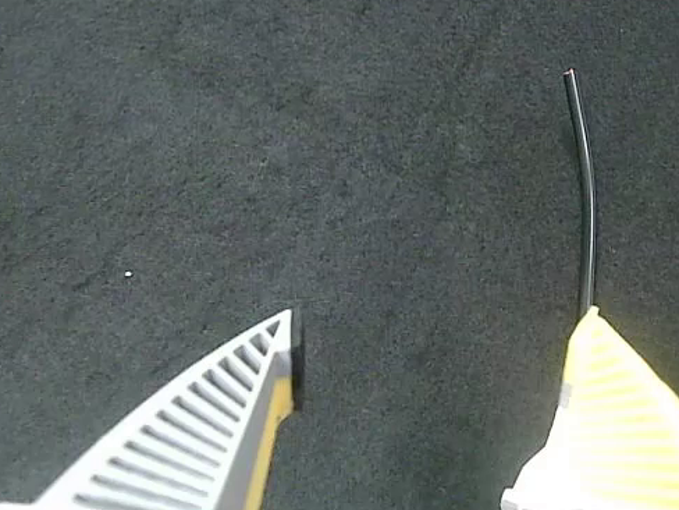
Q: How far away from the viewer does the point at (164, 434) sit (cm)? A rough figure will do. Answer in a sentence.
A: The point at (164, 434) appears at a camera distance of 9 centimetres.
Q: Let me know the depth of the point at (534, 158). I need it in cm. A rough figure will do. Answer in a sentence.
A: The camera is separated from the point at (534, 158) by 24 centimetres.
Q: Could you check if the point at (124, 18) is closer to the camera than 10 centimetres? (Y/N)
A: N
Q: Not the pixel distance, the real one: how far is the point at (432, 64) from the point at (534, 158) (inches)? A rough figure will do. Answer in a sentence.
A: The segment joining the point at (432, 64) and the point at (534, 158) has a length of 2 inches.
